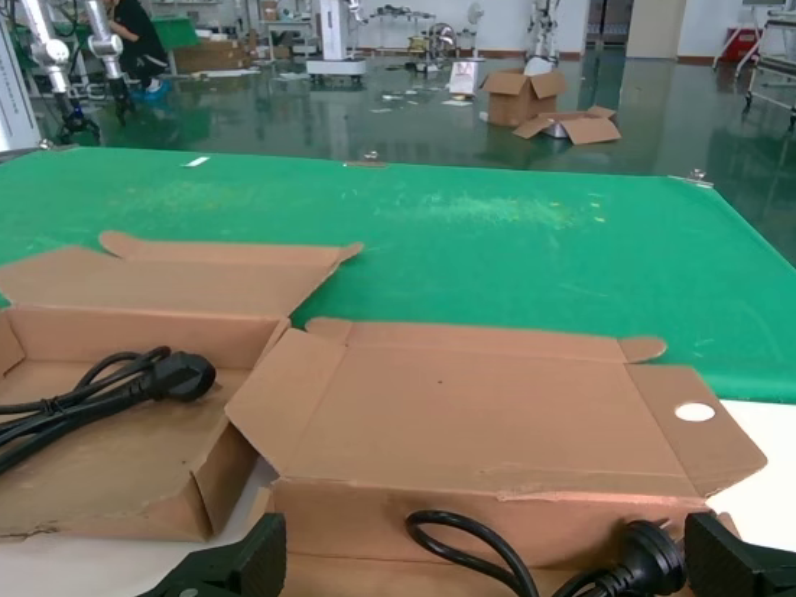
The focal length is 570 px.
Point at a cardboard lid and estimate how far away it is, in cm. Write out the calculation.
Pixel: (142, 276)
Opposite edges: (0, 266), (322, 281)
Size in the image = √((322 - 0)² + (281 - 266)²) = 322 px
Actual size ≈ 29.4 cm
Depth = focal length × actual size / size in the image = 570 × 29.4 / 322 = 52.0 cm
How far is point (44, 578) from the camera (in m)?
0.307
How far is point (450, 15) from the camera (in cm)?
603.9
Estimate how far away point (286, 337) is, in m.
0.416
